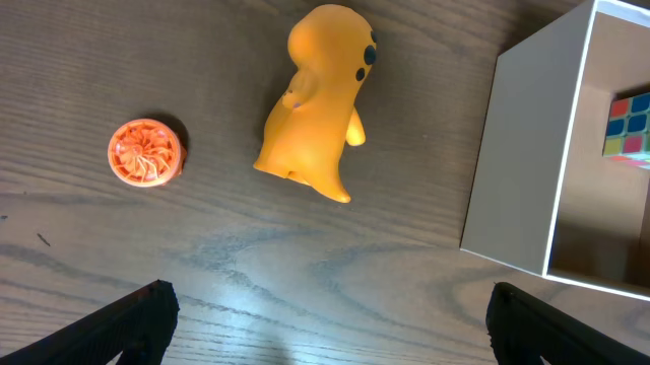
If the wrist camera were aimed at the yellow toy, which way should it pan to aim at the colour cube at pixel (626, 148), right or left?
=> right
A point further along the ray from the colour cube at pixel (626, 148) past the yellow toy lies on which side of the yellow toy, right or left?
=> left
